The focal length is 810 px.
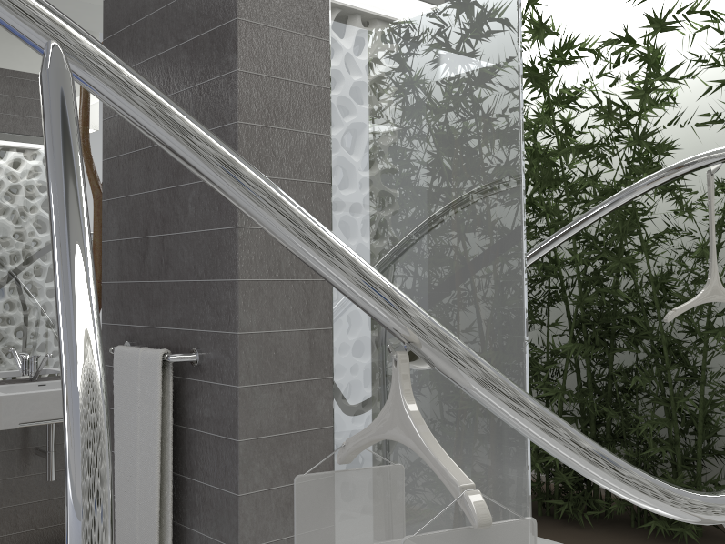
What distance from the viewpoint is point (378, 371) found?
92.0 inches

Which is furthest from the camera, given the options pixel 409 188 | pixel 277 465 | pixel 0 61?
pixel 0 61

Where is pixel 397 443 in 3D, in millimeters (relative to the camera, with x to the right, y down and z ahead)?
(103, 501, 2385)

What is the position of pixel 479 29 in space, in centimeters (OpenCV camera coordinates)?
(39, -81, 268)

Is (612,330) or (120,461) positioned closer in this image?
(120,461)

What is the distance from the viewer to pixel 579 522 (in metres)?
5.09

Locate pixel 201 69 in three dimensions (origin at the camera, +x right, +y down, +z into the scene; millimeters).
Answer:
(-436, -548, 2153)

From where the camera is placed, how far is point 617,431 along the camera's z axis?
5042mm

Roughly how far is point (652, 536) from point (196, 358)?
149 inches

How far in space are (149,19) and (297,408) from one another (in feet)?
4.05

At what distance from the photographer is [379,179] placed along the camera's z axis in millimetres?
2355

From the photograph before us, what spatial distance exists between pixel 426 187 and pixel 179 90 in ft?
2.61

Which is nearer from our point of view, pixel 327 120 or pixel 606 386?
pixel 327 120

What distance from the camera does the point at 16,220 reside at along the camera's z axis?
3.99 m

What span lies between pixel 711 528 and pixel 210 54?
4459mm

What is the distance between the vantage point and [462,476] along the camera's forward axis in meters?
1.06

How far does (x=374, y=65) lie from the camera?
2.35 meters

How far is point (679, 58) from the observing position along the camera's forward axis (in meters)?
5.45

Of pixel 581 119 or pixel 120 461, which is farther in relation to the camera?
pixel 581 119

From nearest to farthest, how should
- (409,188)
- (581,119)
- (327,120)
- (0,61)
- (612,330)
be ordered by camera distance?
(327,120), (409,188), (0,61), (612,330), (581,119)

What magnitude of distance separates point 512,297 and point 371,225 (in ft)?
2.25

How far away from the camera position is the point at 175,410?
2.24 meters

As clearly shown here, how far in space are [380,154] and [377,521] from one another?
125cm
